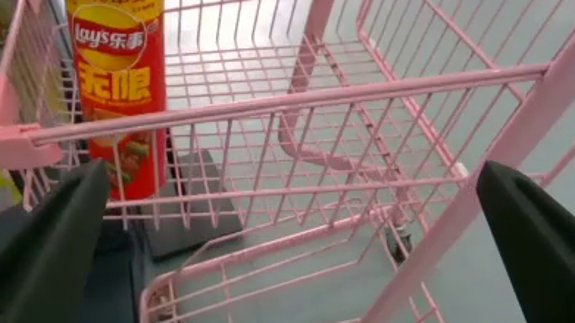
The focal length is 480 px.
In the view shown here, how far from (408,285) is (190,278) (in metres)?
0.590

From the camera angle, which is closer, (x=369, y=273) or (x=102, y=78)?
(x=102, y=78)

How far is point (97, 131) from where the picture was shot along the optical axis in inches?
12.01

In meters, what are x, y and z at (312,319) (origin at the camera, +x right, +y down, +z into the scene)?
(0.046, 0.305, 0.933)

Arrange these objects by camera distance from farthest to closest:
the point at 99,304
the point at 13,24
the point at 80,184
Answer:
the point at 99,304
the point at 13,24
the point at 80,184

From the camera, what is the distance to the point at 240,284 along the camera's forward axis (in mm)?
977

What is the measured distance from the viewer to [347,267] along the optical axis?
3.308 feet

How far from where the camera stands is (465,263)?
1.080m

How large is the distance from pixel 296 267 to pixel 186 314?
24.9cm

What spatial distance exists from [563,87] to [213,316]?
754 millimetres

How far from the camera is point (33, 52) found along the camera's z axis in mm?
454

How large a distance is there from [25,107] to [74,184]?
0.350 metres

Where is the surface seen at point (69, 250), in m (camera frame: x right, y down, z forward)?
(-0.044, 0.018, 0.095)

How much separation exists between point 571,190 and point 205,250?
2.901 feet

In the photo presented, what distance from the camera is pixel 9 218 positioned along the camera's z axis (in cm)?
53.1

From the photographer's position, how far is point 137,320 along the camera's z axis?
0.854 m

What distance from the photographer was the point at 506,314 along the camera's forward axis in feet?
3.259

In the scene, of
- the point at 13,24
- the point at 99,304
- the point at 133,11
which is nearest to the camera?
the point at 133,11

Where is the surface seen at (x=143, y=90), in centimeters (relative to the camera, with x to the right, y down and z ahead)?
(-10.5, -5.1, 35.1)

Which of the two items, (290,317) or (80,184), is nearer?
(80,184)

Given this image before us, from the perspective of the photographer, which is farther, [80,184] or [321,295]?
[321,295]

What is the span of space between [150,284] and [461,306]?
0.624 m

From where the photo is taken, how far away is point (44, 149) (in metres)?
0.315
